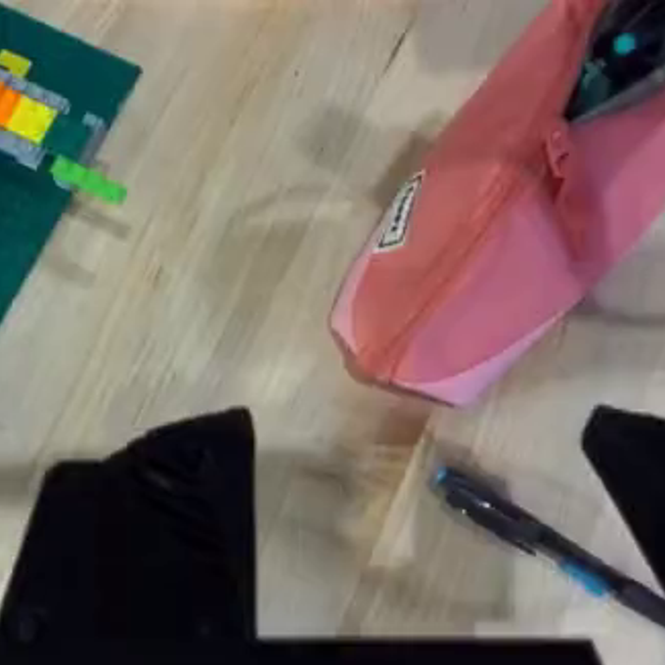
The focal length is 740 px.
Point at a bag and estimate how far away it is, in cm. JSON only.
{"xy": [533, 201], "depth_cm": 28.7}
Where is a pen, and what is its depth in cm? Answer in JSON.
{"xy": [496, 514], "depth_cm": 33.6}
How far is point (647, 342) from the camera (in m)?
0.37
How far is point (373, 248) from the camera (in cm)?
33.8
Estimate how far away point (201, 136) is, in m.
0.37
